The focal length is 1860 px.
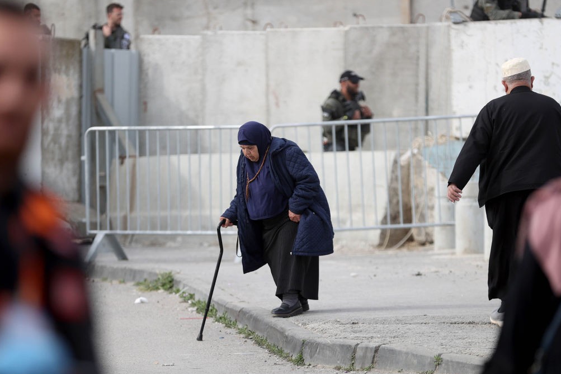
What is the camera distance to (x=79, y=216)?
1075 inches

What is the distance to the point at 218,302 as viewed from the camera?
15773 millimetres

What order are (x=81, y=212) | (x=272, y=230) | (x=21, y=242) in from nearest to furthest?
(x=21, y=242), (x=272, y=230), (x=81, y=212)

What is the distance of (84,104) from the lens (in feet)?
95.3

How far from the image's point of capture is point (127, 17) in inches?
1383

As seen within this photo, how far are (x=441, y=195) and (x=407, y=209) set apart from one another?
1.77m

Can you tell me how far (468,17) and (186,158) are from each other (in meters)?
4.77

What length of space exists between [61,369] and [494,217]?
33.7 feet

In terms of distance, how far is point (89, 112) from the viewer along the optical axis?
2910cm

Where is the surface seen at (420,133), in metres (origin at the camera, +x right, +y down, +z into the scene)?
(2.09, -0.79, 27.78)

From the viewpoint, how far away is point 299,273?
13843 millimetres

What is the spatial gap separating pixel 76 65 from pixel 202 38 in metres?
2.95

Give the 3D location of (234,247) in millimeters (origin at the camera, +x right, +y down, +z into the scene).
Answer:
(-650, 864, 26359)

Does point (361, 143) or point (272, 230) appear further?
point (361, 143)

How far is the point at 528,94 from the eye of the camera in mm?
12562

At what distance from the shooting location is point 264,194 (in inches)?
548

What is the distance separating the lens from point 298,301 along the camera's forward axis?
1380cm

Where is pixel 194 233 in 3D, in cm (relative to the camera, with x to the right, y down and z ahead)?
(-102, 55, 2217)

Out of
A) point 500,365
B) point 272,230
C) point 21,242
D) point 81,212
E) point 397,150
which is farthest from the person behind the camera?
point 81,212

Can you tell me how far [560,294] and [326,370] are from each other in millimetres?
7639

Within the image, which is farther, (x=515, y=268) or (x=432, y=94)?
(x=432, y=94)

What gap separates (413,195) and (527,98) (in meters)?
9.88

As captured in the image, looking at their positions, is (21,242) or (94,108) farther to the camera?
(94,108)
